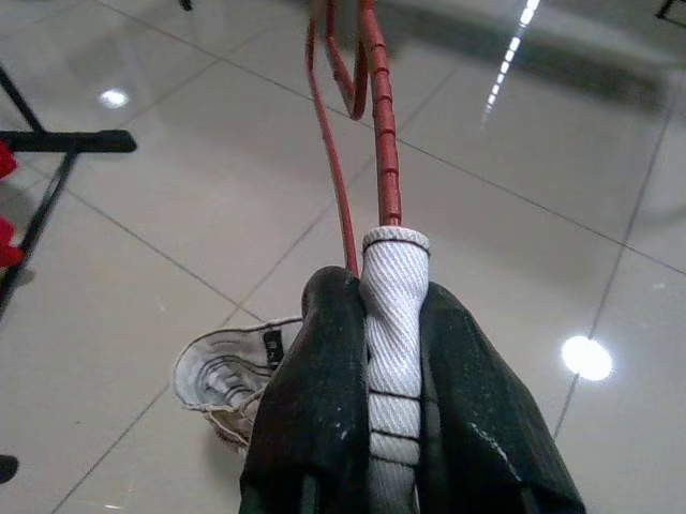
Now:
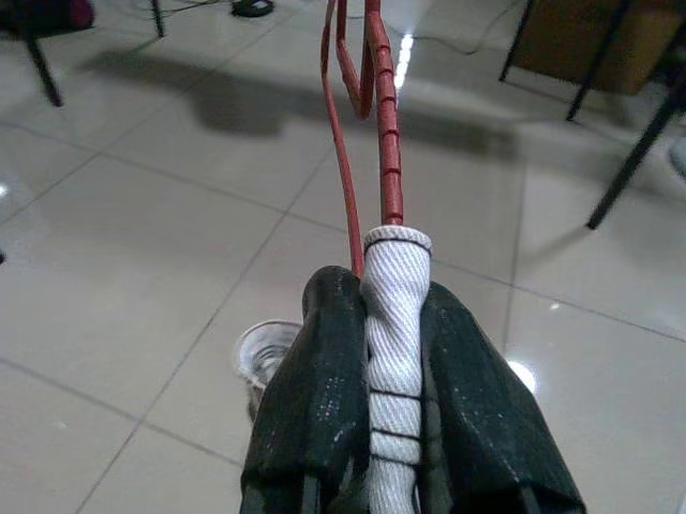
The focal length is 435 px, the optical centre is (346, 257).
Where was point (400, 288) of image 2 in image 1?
moved
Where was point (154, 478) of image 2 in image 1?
hidden
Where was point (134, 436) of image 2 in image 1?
[233, 319]
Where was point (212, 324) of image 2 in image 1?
[310, 234]
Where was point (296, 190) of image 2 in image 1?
[406, 116]
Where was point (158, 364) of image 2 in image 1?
[258, 261]
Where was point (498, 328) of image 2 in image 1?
[599, 286]
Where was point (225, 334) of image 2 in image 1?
[321, 245]
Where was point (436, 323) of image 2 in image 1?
on the gripper
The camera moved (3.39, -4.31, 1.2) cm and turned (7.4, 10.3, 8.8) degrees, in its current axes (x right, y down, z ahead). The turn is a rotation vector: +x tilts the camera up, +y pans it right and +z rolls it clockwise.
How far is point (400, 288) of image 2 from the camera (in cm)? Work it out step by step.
In image 1: it moved, so can't triangulate
Depth by eye ≈ 7.4 cm
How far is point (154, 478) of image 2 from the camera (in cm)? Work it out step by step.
In image 1: hidden, so can't triangulate
Depth by eye ≈ 67.8 cm
